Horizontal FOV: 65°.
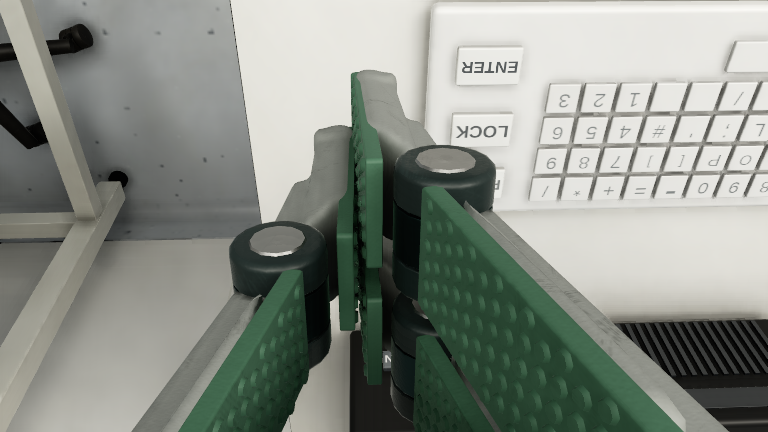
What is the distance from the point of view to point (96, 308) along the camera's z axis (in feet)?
4.080

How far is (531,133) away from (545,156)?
1.8 centimetres

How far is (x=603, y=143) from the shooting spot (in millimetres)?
369

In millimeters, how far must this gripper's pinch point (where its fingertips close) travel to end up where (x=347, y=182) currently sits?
25

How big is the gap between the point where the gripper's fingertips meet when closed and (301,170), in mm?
215

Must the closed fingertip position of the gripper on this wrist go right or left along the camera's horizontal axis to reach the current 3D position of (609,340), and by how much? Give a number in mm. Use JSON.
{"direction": "right", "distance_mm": 35}

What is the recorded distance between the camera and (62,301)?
3.604 feet

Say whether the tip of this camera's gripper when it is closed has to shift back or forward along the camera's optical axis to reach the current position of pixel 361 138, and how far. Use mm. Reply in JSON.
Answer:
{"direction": "back", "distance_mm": 42}

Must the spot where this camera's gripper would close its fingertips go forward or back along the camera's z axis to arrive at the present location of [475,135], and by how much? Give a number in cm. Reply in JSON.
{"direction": "forward", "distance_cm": 18.1}

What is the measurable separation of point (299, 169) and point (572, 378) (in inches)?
12.85

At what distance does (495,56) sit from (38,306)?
102.1 cm

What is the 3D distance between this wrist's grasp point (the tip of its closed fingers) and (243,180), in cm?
132.2

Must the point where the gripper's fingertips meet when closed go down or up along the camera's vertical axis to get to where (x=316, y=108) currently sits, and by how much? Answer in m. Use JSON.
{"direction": "up", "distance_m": 0.057}

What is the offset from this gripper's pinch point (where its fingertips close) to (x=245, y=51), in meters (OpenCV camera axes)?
(-0.069, -0.085, 0.161)

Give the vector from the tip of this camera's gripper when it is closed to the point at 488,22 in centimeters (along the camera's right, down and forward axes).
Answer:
(6.3, -9.6, 14.5)

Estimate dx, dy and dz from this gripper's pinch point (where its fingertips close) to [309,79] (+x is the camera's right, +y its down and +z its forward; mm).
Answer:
(-35, -72, 173)

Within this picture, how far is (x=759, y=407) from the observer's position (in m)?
0.412

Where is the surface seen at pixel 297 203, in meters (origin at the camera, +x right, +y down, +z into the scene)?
(-0.022, -0.003, 0.153)

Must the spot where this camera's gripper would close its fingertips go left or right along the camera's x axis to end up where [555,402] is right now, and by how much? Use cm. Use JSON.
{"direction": "right", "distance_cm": 2.9}

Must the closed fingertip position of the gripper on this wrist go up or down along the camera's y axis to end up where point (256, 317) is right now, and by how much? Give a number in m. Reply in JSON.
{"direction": "down", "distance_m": 0.024}
